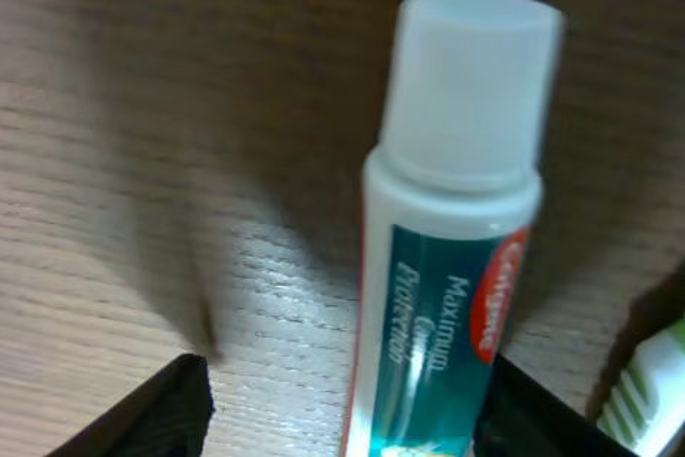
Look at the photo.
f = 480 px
Prompt: What left-right shift would put the TCP in line with the toothbrush located at [681, 360]? No need to be exact. Reply in plain English.
Response: Probably 0.06m right.

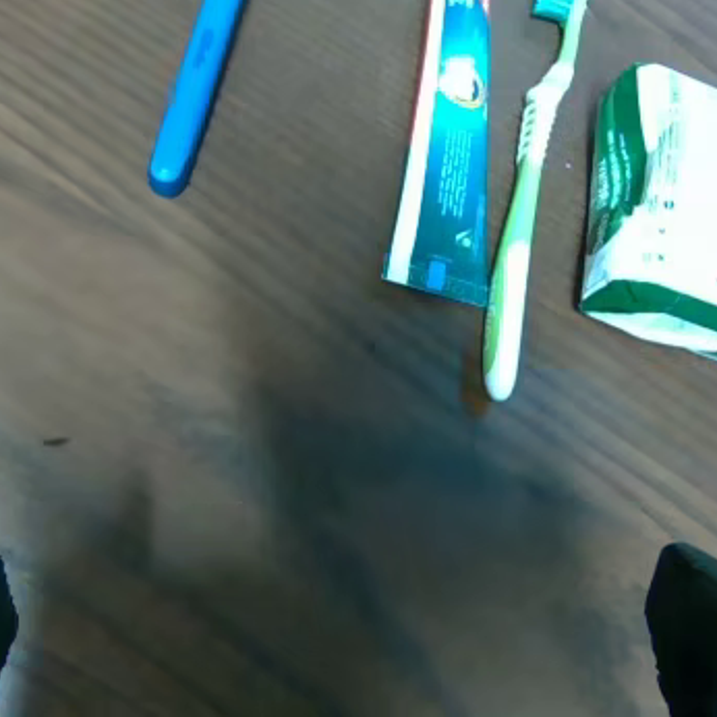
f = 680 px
Prompt: What left-right shift would put the TCP in line with the green-white packet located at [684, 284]? No need to be exact. Reply in plain English.
Response: Probably 0.10m right.

